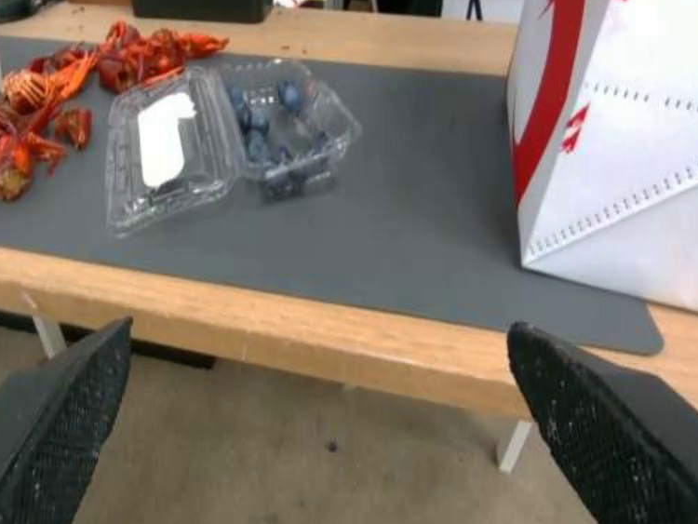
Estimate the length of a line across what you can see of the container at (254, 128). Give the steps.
Actual size: about 21.3 cm
Edge pixels: (106, 162), (346, 108)
Size in pixels = sqrt((346 - 106)^2 + (162 - 108)^2) = 246 px
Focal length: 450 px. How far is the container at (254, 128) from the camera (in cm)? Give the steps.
Distance from the camera = focal length * actual size / size in pixels = 450 * 21.3 / 246 = 39.0 cm
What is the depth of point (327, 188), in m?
0.388
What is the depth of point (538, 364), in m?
0.107
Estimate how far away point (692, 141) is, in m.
0.245
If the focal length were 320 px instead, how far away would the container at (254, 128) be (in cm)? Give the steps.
Distance from the camera = focal length * actual size / size in pixels = 320 * 21.3 / 246 = 27.7 cm
